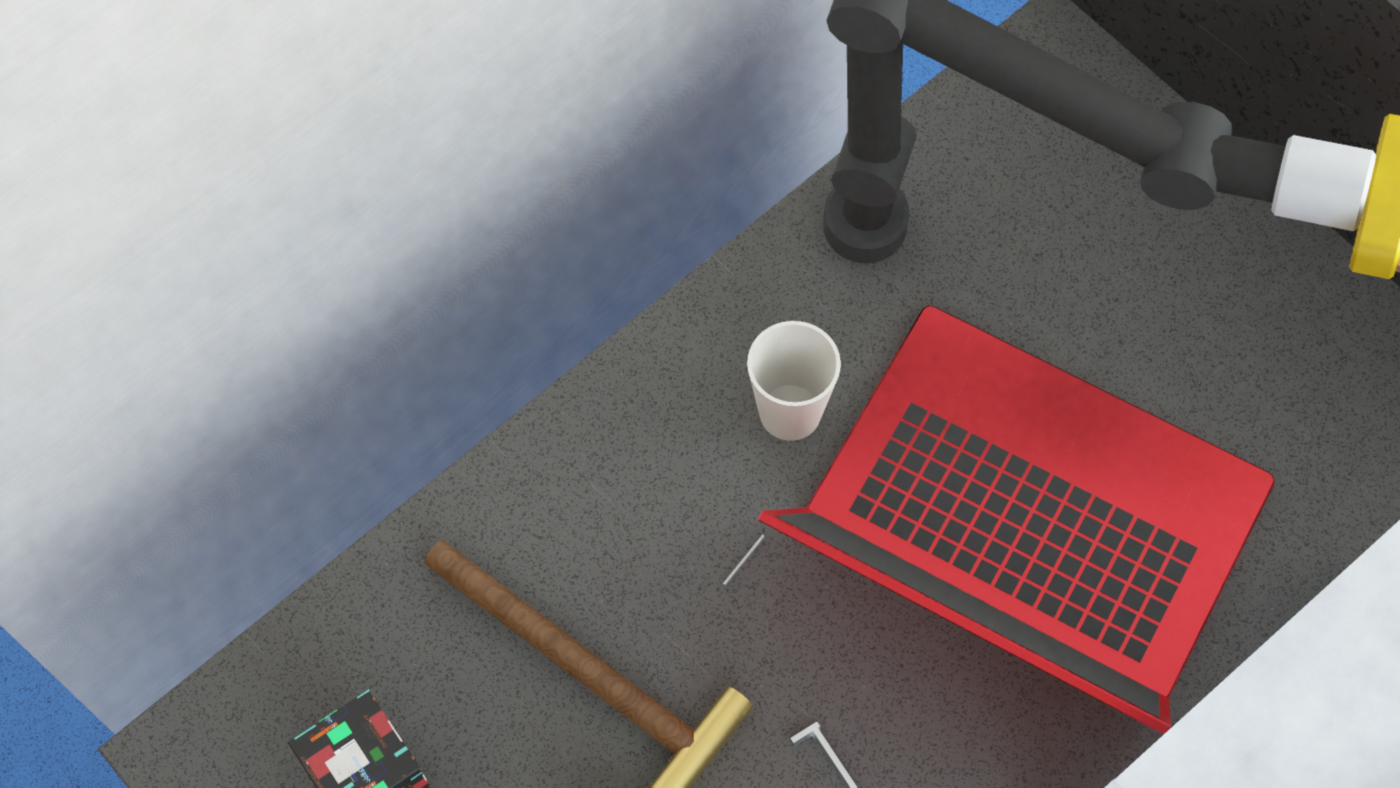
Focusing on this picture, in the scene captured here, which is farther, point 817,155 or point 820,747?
point 817,155

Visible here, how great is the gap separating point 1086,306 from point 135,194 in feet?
2.615

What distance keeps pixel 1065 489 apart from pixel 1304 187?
0.336 metres

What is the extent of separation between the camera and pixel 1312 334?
71.85 inches

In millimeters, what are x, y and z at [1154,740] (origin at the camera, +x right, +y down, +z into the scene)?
(360, 274, 1686)

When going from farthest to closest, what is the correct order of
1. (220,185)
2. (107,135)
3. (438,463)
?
(438,463), (220,185), (107,135)

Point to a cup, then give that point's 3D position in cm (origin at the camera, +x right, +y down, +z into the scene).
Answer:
(792, 376), at (7.8, -1.5, 179.4)

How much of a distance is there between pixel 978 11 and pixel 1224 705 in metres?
1.611

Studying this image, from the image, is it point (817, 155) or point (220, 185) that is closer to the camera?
point (220, 185)

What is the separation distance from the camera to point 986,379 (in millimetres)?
1798

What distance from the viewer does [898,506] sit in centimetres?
175.3

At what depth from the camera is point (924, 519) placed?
68.82 inches

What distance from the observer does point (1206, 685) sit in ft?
5.589

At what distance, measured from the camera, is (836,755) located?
5.502 ft

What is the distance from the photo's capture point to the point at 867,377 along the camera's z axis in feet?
5.948

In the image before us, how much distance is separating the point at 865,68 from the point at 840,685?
49.0 cm

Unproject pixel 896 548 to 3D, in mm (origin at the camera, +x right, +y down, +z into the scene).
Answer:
(160, 126, 1739)

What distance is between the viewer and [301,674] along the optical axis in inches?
67.50
